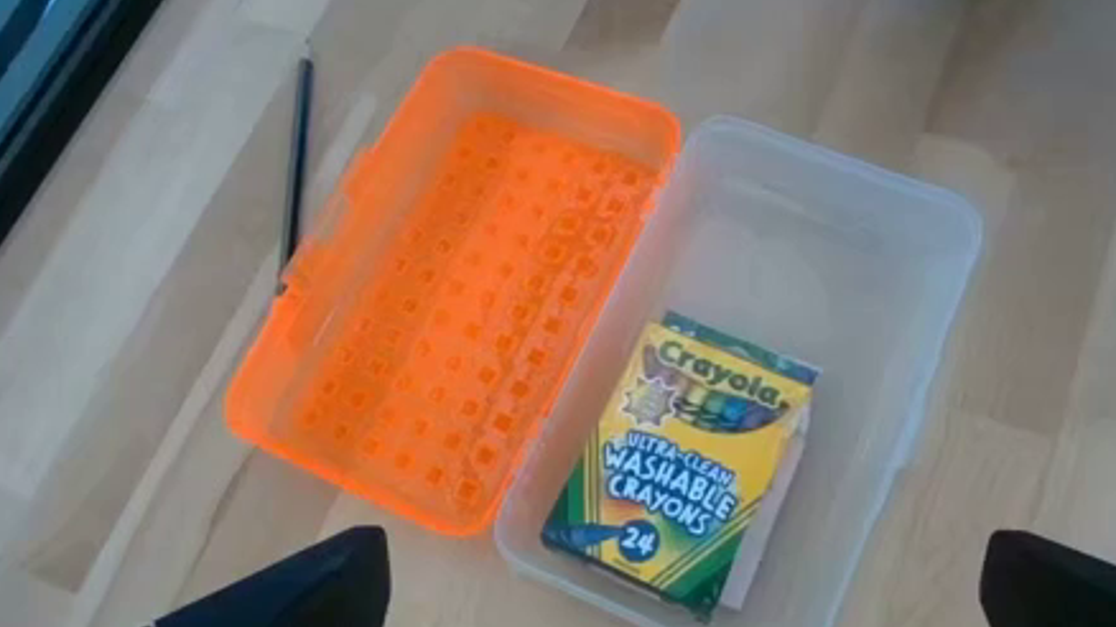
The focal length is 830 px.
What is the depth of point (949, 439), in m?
0.349
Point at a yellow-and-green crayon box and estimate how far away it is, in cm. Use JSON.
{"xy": [676, 490], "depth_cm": 31.2}
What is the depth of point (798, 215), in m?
0.386
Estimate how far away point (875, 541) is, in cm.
34.0
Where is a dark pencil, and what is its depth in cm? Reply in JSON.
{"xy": [307, 67], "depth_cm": 44.7}
